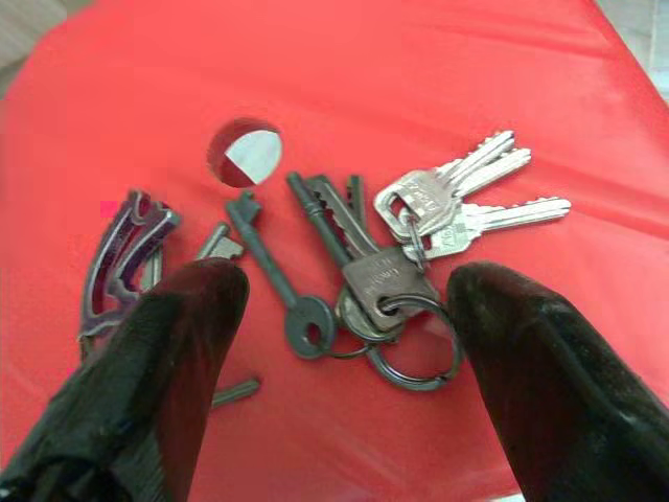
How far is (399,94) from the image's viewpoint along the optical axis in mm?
143

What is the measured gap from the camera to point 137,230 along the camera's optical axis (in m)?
0.15

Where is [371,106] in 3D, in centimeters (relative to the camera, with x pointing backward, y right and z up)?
(-14.5, 1.3, 4.9)

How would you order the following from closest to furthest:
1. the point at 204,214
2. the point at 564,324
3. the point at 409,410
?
the point at 564,324
the point at 409,410
the point at 204,214

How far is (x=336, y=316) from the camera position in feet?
0.39

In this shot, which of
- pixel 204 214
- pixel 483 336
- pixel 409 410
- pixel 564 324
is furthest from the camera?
pixel 204 214

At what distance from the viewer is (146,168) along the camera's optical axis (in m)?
0.17

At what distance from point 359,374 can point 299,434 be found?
23 mm

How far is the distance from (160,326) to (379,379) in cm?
6.8

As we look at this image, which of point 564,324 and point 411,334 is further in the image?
point 411,334

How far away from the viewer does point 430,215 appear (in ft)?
0.40

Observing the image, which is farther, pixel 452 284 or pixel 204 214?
pixel 204 214

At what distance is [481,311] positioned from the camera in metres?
0.09

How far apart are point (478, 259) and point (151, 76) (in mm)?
163

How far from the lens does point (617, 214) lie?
110mm

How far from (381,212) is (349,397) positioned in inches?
2.12

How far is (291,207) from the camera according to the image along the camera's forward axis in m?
0.14

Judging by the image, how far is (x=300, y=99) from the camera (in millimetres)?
157

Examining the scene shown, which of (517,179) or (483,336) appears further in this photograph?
(517,179)

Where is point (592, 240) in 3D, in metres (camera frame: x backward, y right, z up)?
(-0.110, 0.068, 0.002)

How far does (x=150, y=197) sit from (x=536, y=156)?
139 mm

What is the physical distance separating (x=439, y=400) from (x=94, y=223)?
0.491 ft

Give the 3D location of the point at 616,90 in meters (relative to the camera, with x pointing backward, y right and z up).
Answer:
(-0.120, 0.082, 0.045)
